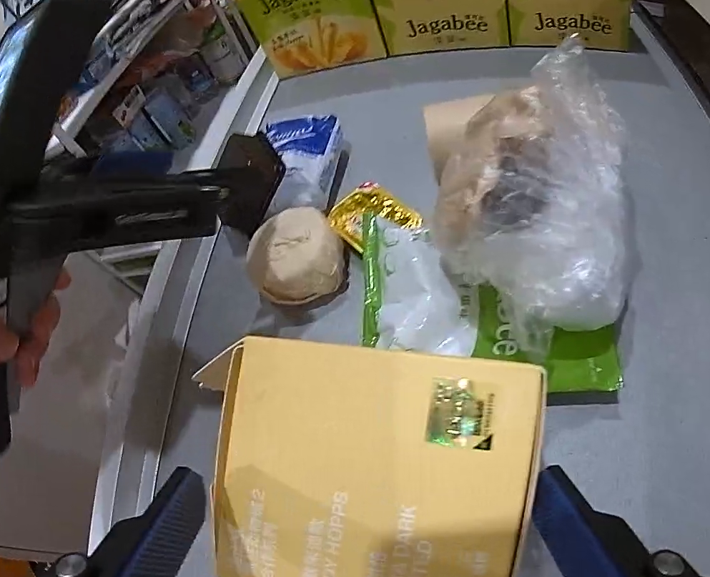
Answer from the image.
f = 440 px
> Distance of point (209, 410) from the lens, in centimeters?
22
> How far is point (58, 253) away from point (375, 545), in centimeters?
14
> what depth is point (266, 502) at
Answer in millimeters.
101
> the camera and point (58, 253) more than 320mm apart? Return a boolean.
false
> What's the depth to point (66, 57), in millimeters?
117
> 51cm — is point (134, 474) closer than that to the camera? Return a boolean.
true
